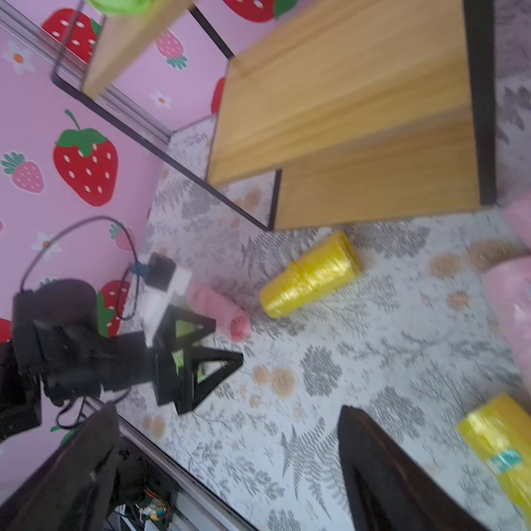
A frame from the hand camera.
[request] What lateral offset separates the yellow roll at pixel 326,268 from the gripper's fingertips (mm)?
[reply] Something like 132 mm to the right.
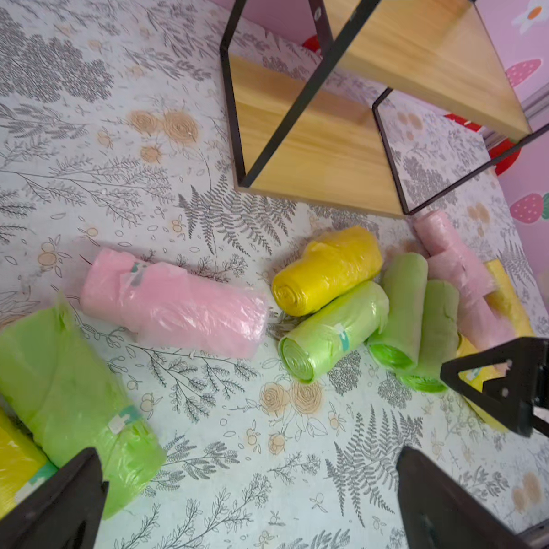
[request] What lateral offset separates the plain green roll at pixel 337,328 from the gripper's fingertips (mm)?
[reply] Something like 82 mm to the right.
